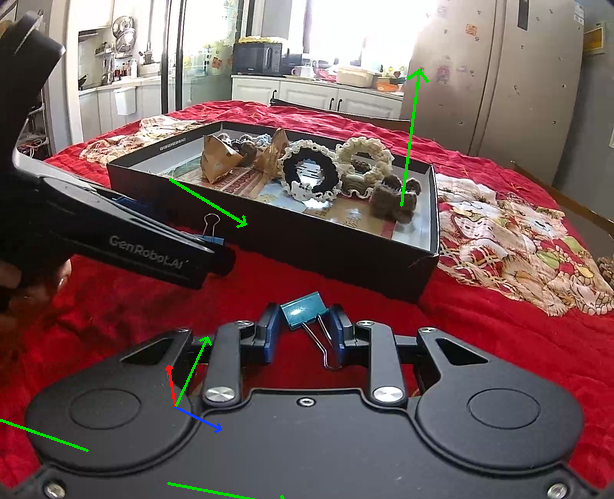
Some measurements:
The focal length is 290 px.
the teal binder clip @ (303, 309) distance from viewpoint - 14.9 centimeters
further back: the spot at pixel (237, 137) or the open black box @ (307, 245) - The spot at pixel (237, 137)
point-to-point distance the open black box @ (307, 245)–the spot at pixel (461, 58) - 140.7 centimeters
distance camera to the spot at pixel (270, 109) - 66.9 centimeters
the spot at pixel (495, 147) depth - 113.0 centimeters
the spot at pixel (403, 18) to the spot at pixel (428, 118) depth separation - 33.6 centimeters
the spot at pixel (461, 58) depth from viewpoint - 100.3 centimeters
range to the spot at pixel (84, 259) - 17.8 centimeters
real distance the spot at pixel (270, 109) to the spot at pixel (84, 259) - 60.8 centimeters
